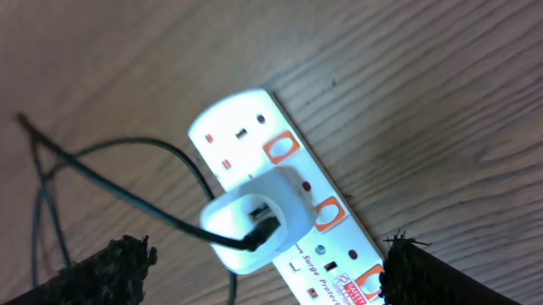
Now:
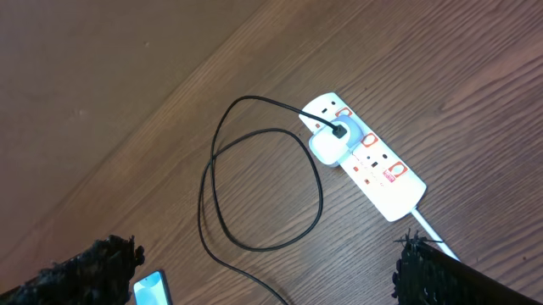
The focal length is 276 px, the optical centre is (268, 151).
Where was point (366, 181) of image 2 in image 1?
[312, 293]
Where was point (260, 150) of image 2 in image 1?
[128, 175]
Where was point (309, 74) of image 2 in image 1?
[218, 27]
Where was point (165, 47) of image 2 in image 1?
out of view
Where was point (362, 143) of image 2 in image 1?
[314, 224]
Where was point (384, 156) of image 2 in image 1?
[352, 254]
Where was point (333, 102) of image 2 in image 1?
[260, 118]
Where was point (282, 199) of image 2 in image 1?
[171, 269]
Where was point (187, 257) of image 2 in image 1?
out of view
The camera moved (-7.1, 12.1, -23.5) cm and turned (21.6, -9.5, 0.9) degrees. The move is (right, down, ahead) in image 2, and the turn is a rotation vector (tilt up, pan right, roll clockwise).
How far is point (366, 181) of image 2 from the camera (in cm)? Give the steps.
Same point in image 1: (312, 293)
Lens distortion: small
Corrected for the turn = (312, 293) rotated by (-21.6, 9.5, -0.9) degrees = (391, 480)
Disparity in y = 480 - 181 = 299 px
Pixels from centre = 480 - 151 = 329 px
Depth = (focal length * move down - pixels from centre * move ahead) / disparity = (276 * 12.1 - 329 * (-23.5)) / 299 = (3339.6 - (-7731.5)) / 299 = 11071.1 / 299 = 37.0 cm
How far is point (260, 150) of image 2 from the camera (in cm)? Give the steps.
Same point in image 1: (128, 175)
Lens distortion: small
Corrected for the turn = (128, 175) rotated by (-21.6, 9.5, -0.9) degrees = (171, 285)
Disparity in y = 285 - 150 = 135 px
Pixels from centre = 285 - 151 = 134 px
Depth = (focal length * move down - pixels from centre * move ahead) / disparity = (276 * 12.1 - 134 * (-23.5)) / 135 = (3339.6 - (-3149)) / 135 = 6488.6 / 135 = 48.1 cm
